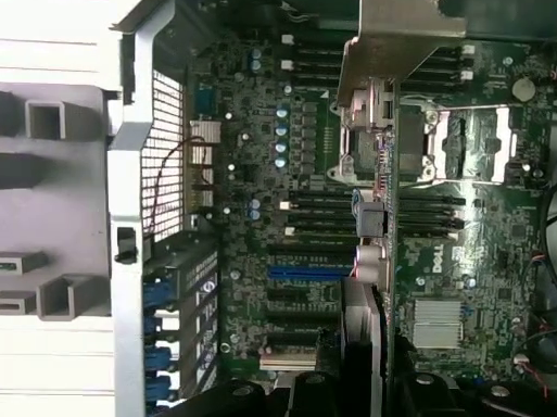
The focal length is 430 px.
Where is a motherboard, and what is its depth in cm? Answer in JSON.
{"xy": [293, 171], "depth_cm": 36.8}
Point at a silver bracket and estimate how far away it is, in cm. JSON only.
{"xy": [404, 26], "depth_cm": 9.5}
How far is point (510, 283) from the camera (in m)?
0.39
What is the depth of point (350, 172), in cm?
36.6
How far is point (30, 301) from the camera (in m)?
0.37
